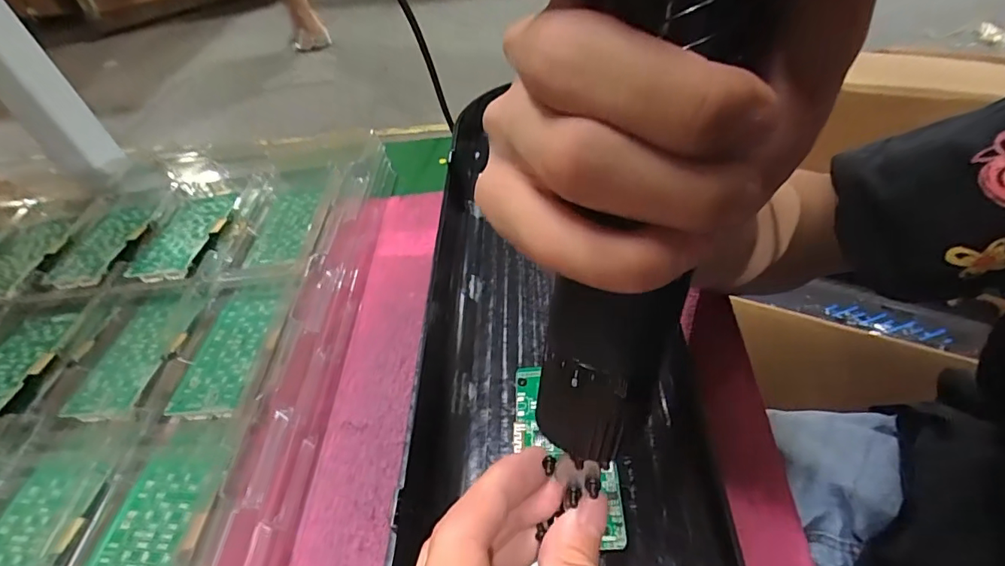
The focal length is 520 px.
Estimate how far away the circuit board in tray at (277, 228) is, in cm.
39.9
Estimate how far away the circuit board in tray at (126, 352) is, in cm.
33.3
